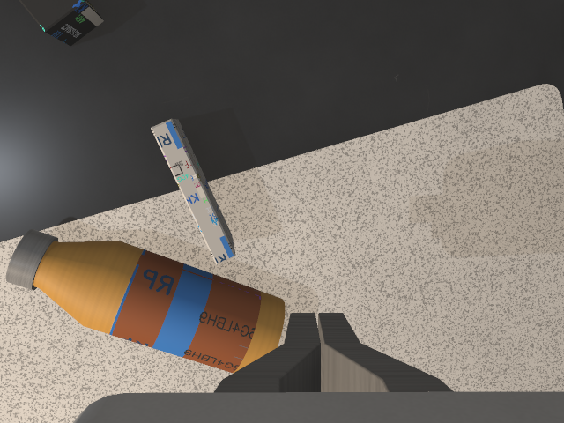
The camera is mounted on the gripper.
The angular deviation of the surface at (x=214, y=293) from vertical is 36°.
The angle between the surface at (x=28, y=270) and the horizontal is 1°.
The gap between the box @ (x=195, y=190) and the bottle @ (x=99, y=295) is 0.013 metres.
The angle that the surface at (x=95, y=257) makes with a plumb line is 36°.
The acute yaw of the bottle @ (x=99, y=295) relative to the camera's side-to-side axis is 23°.
